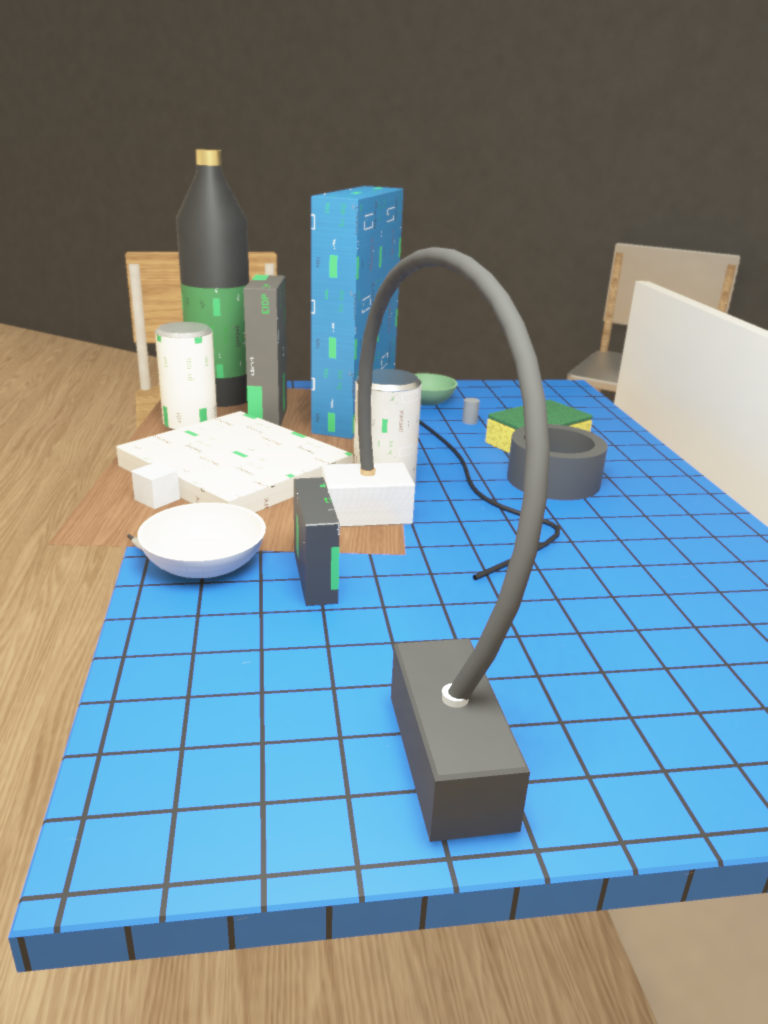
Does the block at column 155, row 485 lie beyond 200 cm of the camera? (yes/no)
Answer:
no
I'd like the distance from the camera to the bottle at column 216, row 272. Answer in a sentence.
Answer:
The bottle at column 216, row 272 appears at a camera distance of 97.7 cm.
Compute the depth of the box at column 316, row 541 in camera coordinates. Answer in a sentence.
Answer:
The camera is separated from the box at column 316, row 541 by 60.5 cm.
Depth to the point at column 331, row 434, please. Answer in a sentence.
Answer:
The distance between the lens and the point at column 331, row 434 is 97.1 cm.
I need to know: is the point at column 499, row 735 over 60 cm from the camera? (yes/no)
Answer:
no
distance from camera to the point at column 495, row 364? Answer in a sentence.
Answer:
The camera's distance to the point at column 495, row 364 comes out to 338.3 cm.
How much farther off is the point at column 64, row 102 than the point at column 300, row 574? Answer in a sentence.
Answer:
Measured from the camera, the point at column 64, row 102 sits behind the point at column 300, row 574 by 332.6 cm.
